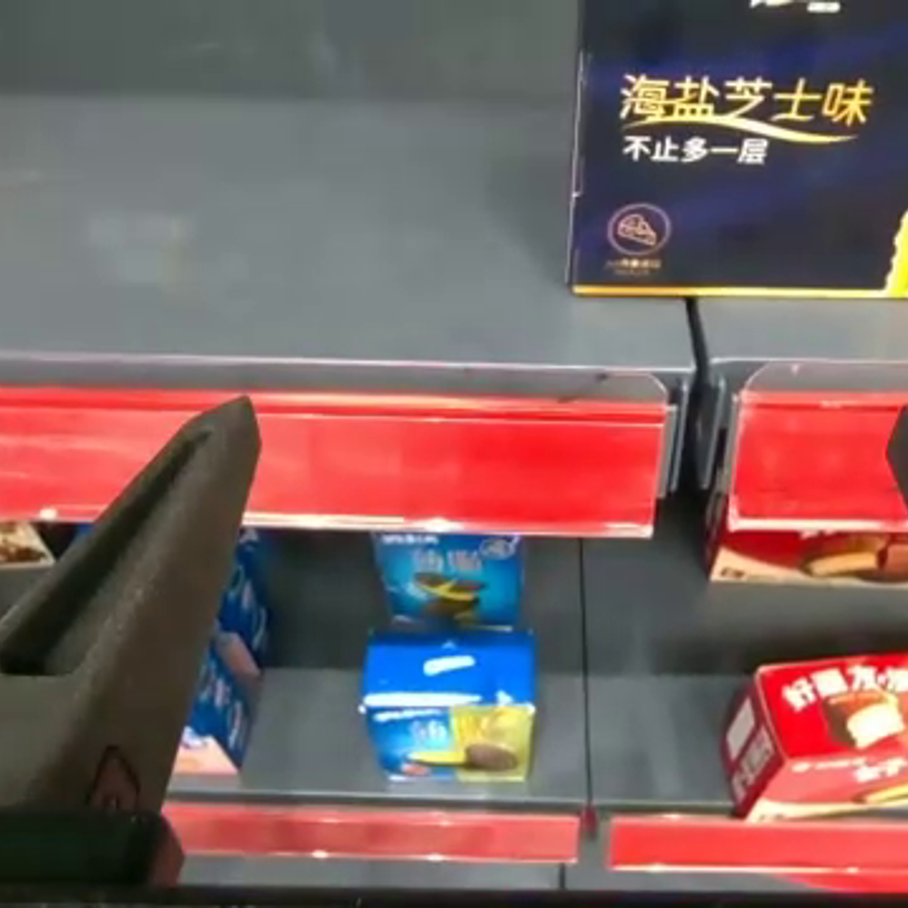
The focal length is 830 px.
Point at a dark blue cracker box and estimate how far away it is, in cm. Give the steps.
Pixel: (450, 682)
Edges: (361, 706), (533, 706)
Apparent size = 533 − 361 = 172 px
Physical size ≈ 9.9 cm
Depth = focal length × physical size / apparent size = 830 × 9.9 / 172 = 47.8 cm
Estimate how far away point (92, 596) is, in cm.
8.5
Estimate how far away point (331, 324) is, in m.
0.24
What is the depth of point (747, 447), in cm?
23.1
